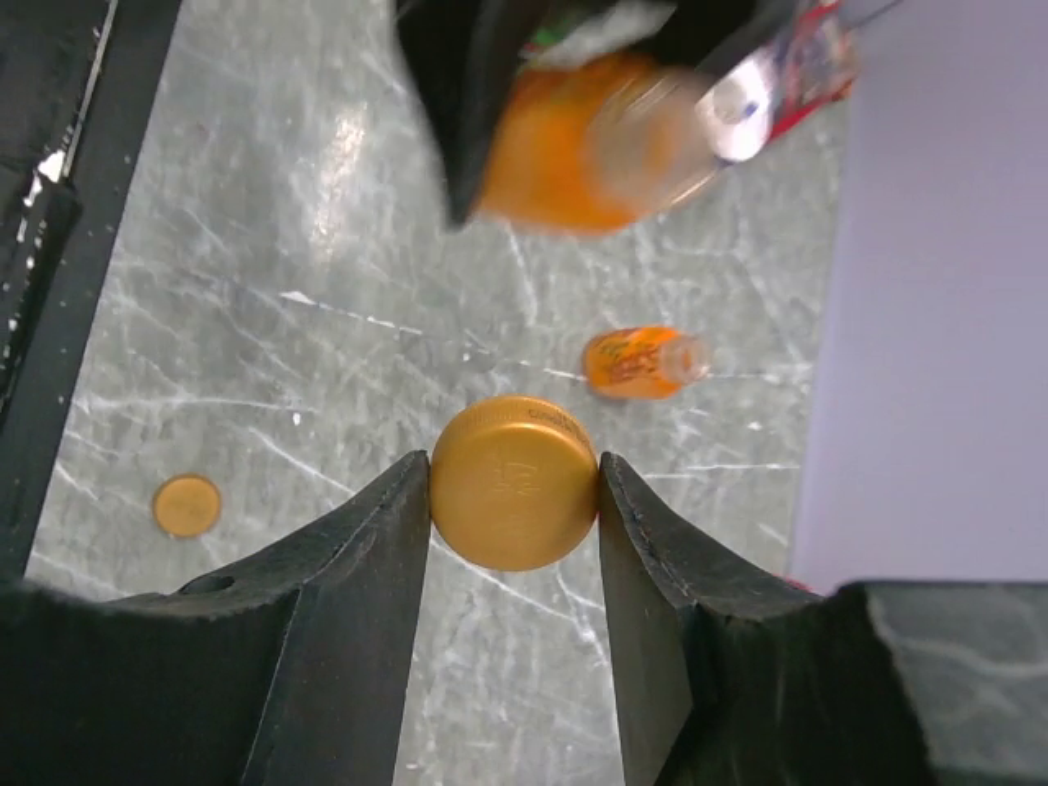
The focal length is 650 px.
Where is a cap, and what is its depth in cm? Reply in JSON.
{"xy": [514, 462], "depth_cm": 14.0}
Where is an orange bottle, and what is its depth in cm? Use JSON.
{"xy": [598, 146], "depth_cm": 19.3}
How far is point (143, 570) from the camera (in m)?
0.414
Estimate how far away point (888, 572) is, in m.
0.662
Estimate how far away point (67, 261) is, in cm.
39.9
